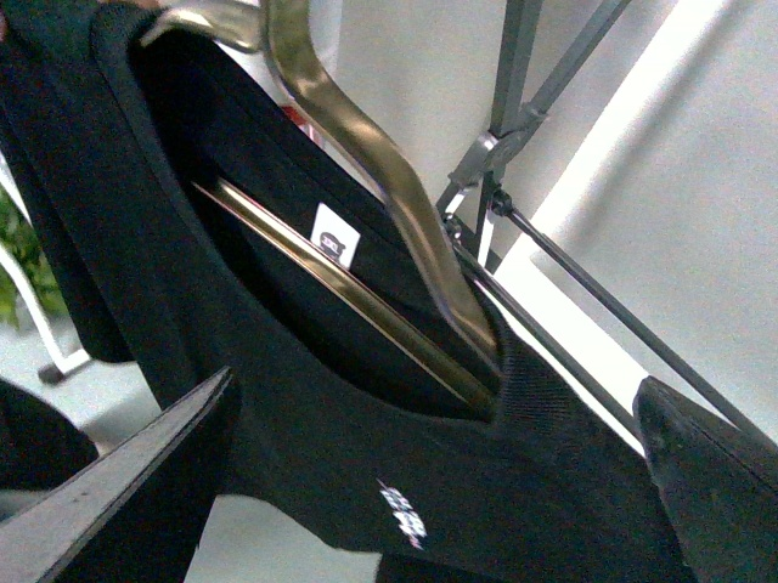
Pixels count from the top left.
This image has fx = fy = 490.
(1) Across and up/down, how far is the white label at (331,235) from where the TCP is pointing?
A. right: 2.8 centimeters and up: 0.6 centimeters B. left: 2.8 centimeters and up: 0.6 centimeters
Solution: B
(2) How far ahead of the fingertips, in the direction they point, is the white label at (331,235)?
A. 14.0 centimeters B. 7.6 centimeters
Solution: B
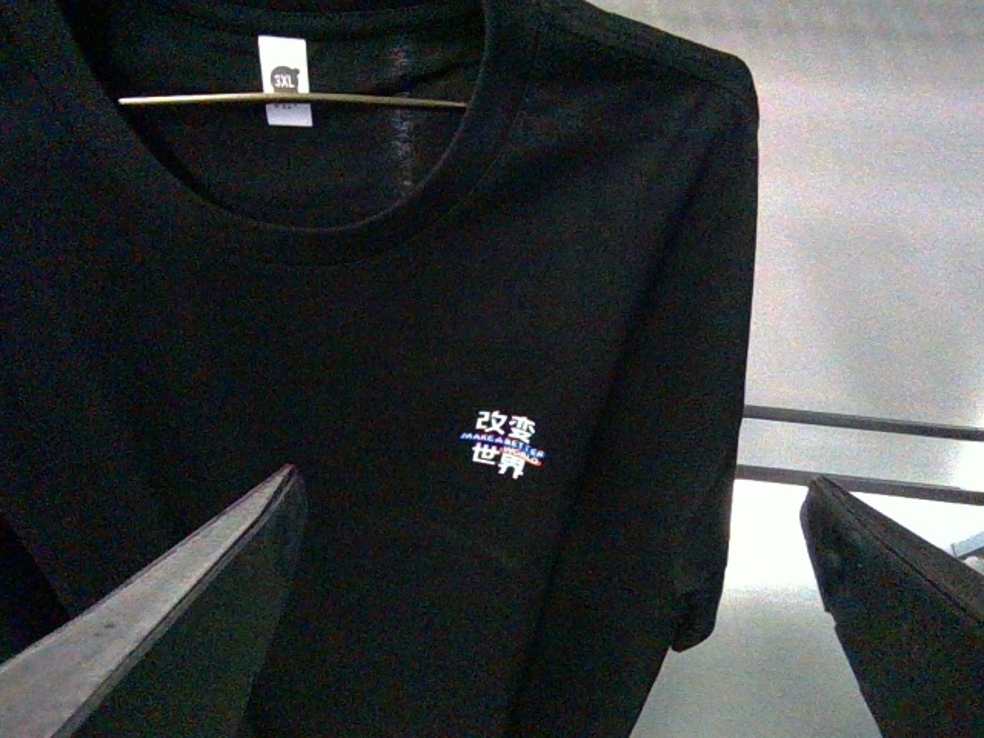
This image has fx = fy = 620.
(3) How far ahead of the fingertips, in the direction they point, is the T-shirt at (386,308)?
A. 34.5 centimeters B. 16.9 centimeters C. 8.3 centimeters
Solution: B
